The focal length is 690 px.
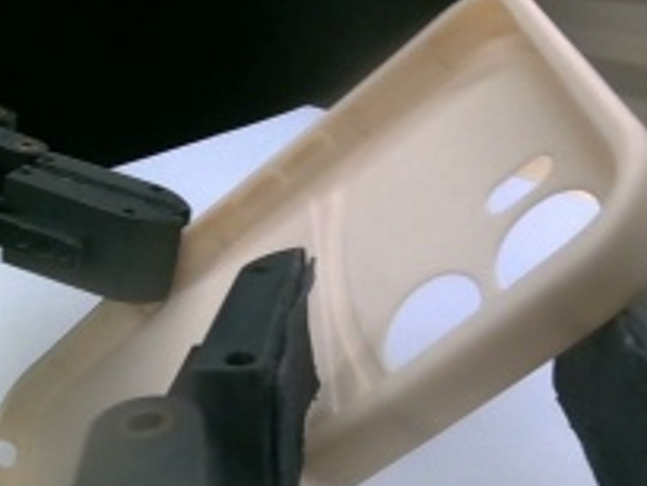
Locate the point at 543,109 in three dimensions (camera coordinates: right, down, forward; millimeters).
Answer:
(40, -24, 122)

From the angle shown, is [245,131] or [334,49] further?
[334,49]

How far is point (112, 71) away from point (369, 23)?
0.596 meters

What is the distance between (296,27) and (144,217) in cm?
155.5

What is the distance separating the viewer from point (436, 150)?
0.454 feet

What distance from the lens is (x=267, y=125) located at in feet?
2.051

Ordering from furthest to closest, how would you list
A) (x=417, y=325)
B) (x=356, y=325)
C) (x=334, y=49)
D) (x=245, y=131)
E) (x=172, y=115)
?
(x=334, y=49) > (x=172, y=115) > (x=245, y=131) > (x=417, y=325) > (x=356, y=325)

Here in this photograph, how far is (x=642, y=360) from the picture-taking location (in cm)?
7.0

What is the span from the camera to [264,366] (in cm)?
7.2

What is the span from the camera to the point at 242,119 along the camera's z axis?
64.00 inches

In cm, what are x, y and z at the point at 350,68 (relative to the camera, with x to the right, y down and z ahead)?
(7.0, -42.9, 170.8)

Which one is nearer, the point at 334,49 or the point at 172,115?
the point at 172,115

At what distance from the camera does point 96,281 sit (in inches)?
6.38

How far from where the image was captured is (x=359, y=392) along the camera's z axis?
0.093m

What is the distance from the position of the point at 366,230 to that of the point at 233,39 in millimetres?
1484

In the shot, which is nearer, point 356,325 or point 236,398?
point 236,398

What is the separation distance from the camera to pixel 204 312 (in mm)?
158

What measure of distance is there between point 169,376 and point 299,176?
2.10 inches

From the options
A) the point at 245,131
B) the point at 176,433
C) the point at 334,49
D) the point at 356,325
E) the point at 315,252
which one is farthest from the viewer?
the point at 334,49

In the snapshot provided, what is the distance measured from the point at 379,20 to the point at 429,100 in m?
1.537

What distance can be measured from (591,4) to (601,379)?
1.627 meters

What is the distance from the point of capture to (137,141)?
58.38 inches

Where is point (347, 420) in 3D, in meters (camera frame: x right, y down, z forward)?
(0.003, 0.022, 0.085)
